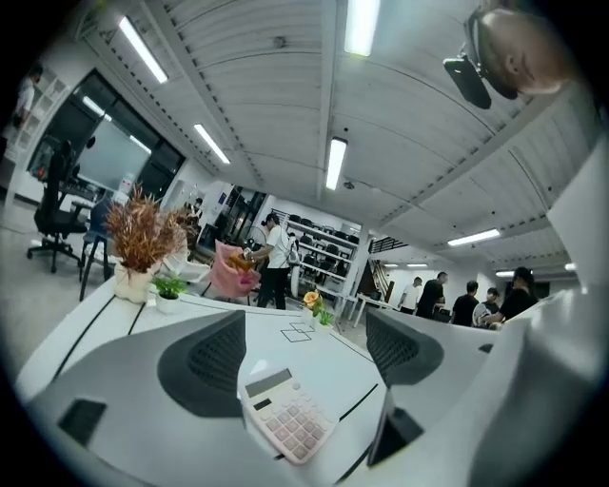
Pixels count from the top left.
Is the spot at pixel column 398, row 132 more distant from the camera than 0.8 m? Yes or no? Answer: yes
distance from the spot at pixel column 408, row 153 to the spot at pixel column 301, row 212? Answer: 3.54 m
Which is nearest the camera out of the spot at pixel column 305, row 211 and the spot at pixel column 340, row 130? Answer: the spot at pixel column 340, row 130
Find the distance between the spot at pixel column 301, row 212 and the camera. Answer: 4.70 m
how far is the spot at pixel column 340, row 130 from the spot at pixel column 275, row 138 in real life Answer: 1.16 m
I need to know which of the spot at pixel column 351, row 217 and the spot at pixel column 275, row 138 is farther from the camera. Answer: the spot at pixel column 351, row 217
